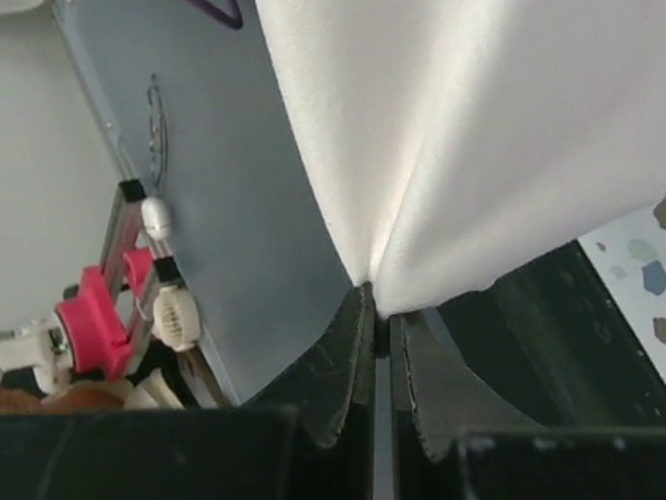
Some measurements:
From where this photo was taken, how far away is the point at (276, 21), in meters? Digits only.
0.131

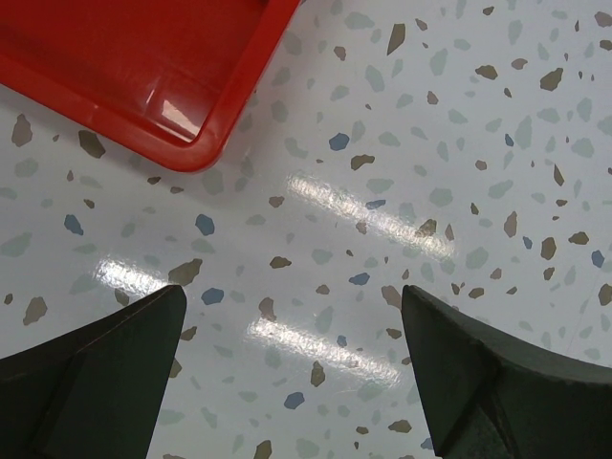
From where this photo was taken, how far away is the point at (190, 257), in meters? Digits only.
0.262

